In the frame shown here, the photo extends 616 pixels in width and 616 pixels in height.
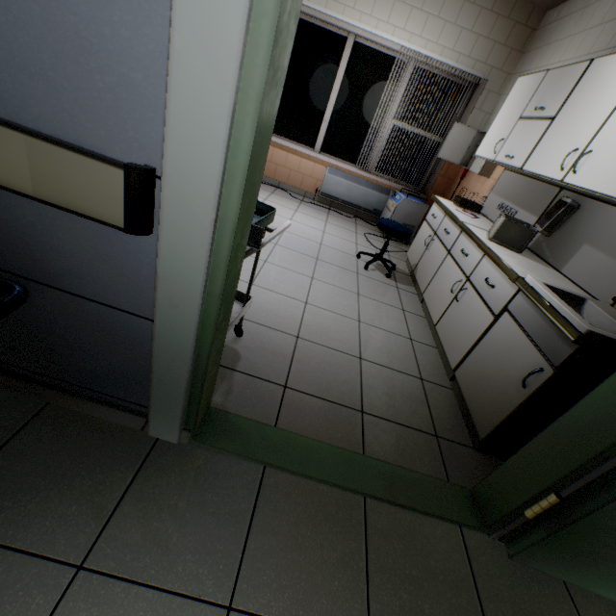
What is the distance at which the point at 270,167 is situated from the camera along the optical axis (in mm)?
5449

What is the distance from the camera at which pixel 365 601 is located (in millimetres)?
1153

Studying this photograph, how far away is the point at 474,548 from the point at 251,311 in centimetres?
188

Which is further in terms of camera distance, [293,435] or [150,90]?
[293,435]

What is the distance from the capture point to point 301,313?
8.40 feet

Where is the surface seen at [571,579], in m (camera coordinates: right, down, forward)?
(1.20, 1.24, 1.40)

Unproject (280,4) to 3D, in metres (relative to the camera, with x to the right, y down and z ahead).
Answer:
(-0.05, -0.59, 0.60)

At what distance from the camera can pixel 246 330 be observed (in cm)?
217

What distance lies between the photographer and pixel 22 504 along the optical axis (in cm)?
107

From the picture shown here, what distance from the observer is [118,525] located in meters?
1.10

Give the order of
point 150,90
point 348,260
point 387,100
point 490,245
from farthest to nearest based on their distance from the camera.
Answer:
point 387,100, point 348,260, point 490,245, point 150,90

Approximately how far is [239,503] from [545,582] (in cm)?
146

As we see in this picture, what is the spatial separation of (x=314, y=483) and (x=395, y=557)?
17.1 inches

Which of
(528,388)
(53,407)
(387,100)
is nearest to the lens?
(53,407)

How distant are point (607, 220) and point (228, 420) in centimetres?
284

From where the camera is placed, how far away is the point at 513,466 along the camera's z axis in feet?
4.80

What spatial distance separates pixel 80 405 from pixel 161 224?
1020 mm

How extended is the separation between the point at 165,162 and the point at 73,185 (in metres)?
0.26

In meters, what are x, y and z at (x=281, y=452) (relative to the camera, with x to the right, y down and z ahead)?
(-0.13, 0.70, 1.49)

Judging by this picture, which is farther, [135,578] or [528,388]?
[528,388]

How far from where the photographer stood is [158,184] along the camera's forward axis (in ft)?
2.70

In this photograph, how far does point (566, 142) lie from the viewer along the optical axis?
7.31 ft

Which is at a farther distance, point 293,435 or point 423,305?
point 423,305
